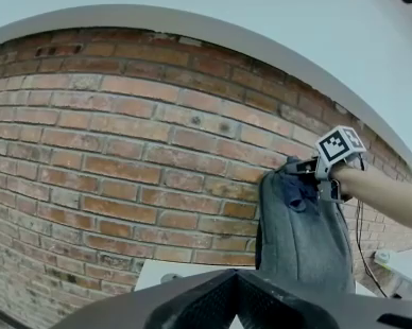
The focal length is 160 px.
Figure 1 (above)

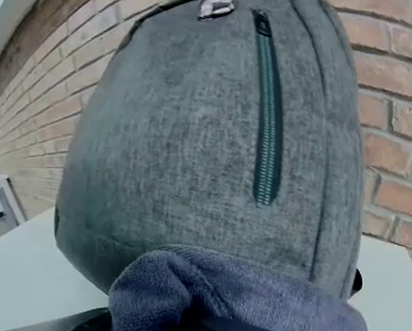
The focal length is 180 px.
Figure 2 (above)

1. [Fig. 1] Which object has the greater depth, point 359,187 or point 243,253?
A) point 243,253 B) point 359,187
A
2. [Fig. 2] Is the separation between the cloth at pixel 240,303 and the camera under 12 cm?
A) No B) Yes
B
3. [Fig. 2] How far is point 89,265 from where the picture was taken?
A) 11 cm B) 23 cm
A
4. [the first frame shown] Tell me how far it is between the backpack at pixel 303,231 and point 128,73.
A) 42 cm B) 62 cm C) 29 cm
B
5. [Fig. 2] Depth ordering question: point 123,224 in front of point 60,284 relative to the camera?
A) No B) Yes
B
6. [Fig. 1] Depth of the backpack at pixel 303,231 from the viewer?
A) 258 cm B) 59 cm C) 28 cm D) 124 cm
C
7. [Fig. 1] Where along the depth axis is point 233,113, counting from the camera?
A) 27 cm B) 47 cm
B
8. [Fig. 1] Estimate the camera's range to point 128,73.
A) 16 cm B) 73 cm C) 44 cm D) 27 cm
C
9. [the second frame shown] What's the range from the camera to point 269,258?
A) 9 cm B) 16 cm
A
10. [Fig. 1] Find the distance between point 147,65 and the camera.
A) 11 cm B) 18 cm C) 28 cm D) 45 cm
D
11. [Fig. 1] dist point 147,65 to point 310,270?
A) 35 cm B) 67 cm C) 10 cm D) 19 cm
B
